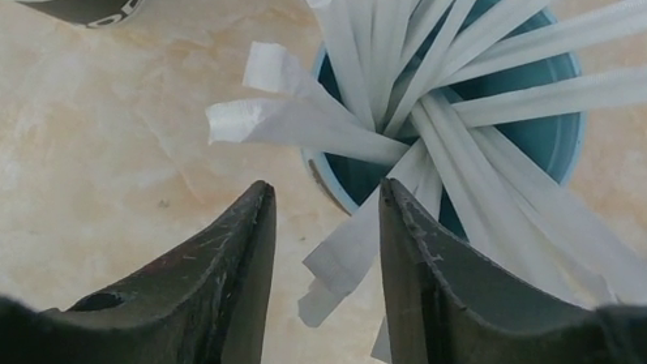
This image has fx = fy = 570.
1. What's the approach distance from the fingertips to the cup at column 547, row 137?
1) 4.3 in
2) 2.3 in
2
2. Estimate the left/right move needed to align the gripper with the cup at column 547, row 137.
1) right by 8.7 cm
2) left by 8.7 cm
1
